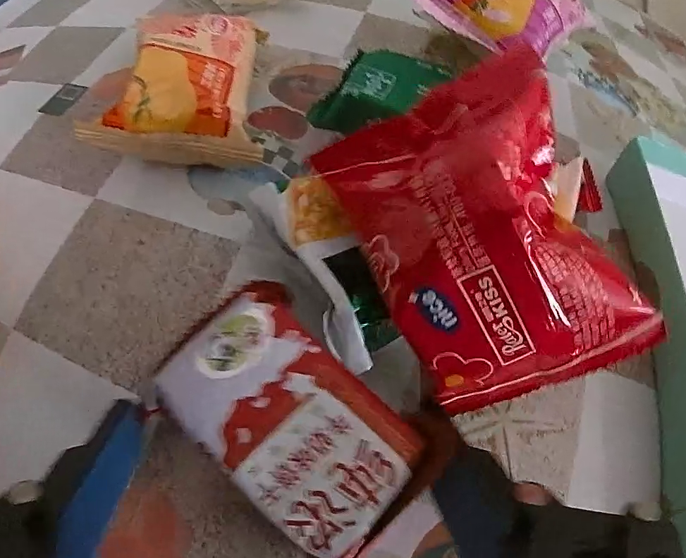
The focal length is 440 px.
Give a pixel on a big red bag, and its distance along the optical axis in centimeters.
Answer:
(469, 242), 9.1 centimeters

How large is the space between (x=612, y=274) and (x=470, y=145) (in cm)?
4.7

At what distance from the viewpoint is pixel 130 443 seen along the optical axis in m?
0.09

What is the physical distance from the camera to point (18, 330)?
0.12 meters

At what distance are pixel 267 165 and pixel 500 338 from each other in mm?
112

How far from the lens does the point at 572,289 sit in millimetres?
88

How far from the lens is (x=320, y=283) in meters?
0.11

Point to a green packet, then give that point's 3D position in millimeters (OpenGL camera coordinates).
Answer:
(377,80), at (16, 78, -159)

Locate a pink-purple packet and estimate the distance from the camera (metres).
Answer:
[505,1], 0.132 metres

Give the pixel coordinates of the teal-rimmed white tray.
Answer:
[646,185]

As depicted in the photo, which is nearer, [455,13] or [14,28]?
[455,13]

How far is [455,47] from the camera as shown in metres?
0.19

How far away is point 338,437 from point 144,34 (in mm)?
164

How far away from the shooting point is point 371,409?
9.8 cm

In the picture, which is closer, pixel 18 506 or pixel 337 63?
pixel 18 506

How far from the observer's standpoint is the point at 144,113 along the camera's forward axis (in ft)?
0.42

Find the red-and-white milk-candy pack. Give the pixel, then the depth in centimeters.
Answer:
(293, 425), 9.4 centimeters

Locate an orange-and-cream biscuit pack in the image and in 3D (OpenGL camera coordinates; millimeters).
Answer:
[180, 96], at (-54, 63, -133)

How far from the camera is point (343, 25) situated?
222 mm

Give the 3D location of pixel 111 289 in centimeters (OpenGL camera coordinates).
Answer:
(-7.7, -0.3, -13.1)

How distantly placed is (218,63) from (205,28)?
26mm

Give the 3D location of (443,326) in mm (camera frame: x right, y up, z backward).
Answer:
(23, -10, -95)

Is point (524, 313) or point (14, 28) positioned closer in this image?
point (524, 313)
